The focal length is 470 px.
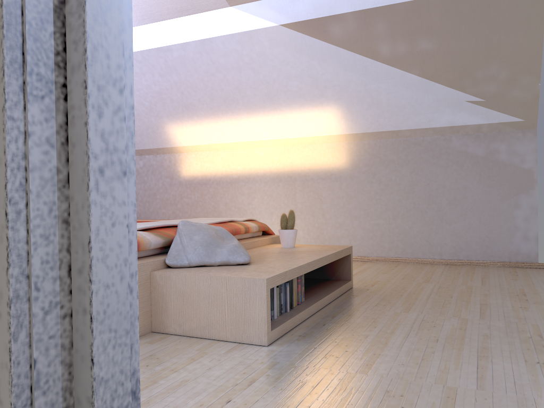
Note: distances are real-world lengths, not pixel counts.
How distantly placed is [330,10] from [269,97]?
3.65 ft

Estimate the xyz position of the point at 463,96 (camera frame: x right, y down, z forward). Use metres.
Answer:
(1.69, -0.95, 4.17)

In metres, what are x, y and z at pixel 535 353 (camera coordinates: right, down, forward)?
(1.09, 0.62, 1.96)

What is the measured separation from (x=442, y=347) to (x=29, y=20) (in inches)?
79.0

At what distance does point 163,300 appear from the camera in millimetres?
2340

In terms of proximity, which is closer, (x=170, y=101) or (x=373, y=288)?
(x=373, y=288)

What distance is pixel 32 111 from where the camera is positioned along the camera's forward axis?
57cm

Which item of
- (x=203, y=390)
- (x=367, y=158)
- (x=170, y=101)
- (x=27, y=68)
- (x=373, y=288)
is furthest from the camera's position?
(x=170, y=101)

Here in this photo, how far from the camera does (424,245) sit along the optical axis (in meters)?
4.59

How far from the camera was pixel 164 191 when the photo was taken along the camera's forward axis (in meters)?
5.87

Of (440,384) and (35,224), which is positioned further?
(440,384)

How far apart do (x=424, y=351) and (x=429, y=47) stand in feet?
9.25

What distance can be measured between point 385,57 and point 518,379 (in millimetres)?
3089

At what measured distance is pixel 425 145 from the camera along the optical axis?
15.0 feet

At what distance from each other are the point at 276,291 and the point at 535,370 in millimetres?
1159

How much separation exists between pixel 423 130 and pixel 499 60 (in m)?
0.91

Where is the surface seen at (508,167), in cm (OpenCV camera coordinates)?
(214, -34, 428)

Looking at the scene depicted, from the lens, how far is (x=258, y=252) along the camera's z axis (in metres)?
3.16

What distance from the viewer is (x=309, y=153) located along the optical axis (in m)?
5.06

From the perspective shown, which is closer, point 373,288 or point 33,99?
point 33,99

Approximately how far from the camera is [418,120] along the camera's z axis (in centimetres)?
447

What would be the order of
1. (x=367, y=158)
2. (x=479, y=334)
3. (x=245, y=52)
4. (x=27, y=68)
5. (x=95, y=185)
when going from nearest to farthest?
(x=27, y=68)
(x=95, y=185)
(x=479, y=334)
(x=245, y=52)
(x=367, y=158)

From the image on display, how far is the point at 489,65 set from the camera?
3908 mm
